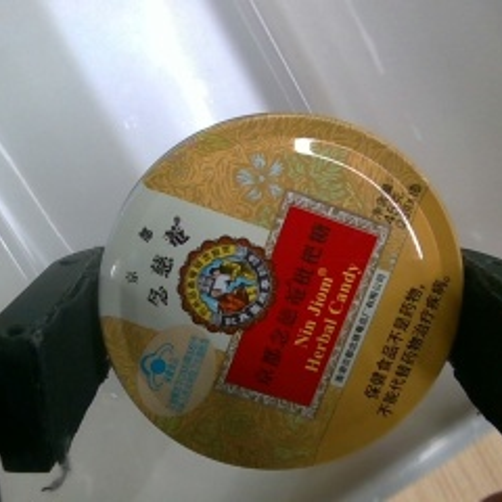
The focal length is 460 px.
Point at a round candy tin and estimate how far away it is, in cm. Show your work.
Pixel: (279, 283)
Opposite edges: (101, 291), (461, 291)
Apparent size = 461 - 101 = 360 px
True size ~ 6.2 cm
Distance from the camera = focal length * true size / apparent size = 460 * 6.2 / 360 = 7.9 cm
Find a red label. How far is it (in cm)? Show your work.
Pixel: (323, 252)
Opposite edges: (270, 393), (334, 221)
Apparent size = sqrt((334 - 270)**2 + (393 - 221)**2) = 184 px
True size ~ 3.2 cm
Distance from the camera = focal length * true size / apparent size = 460 * 3.2 / 184 = 8.0 cm
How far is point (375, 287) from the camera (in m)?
0.077
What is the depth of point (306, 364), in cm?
7.9
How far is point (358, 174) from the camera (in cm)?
7.3
